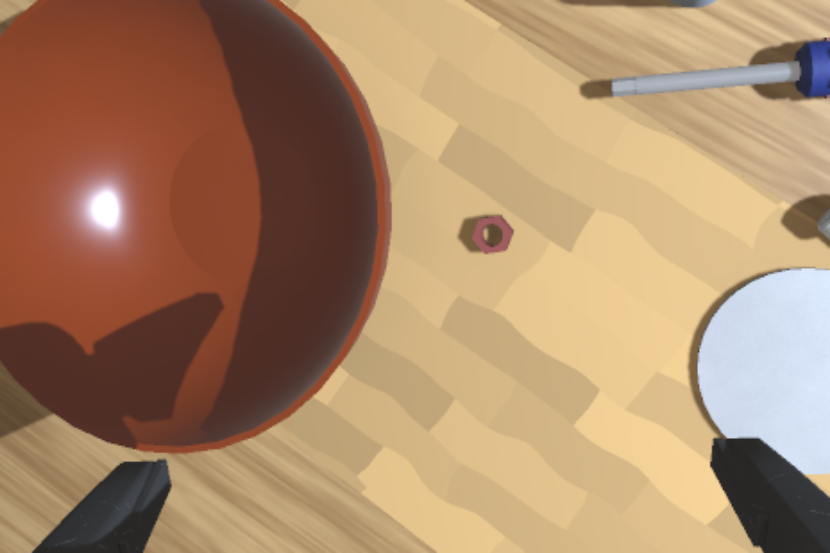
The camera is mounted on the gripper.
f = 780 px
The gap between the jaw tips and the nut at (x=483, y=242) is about 8.4 inches.
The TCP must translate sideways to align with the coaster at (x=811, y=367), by 6.3 inches right.
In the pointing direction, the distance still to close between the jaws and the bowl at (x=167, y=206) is 10.0 inches.
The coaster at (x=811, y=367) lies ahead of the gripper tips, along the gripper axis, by 6.4 inches.
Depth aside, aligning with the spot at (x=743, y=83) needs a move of 5.0 inches right and 1.4 inches up.
